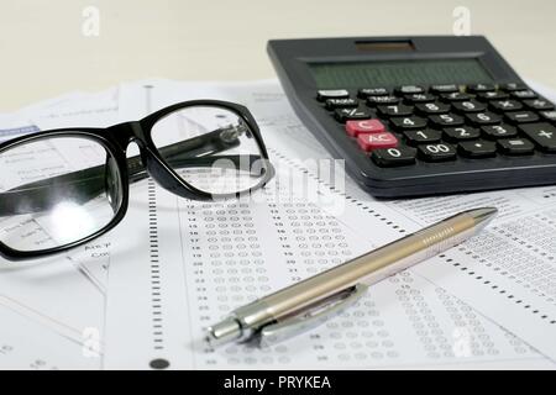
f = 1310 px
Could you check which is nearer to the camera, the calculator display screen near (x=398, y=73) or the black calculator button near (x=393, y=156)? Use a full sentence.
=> Between the calculator display screen near (x=398, y=73) and the black calculator button near (x=393, y=156), the lens is nearest to the black calculator button.
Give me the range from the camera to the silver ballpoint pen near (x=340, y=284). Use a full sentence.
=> By my estimate, the silver ballpoint pen near (x=340, y=284) is 19.7 in from the camera.
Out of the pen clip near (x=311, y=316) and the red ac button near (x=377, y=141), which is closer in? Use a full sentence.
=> Between the red ac button near (x=377, y=141) and the pen clip near (x=311, y=316), the nearer to the camera turns out to be the pen clip.
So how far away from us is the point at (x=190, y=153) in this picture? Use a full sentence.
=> The z-distance from the camera to the point at (x=190, y=153) is 24.6 in.
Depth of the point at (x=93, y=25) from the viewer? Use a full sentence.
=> Looking through the camera, the point at (x=93, y=25) is about 32.3 in away.
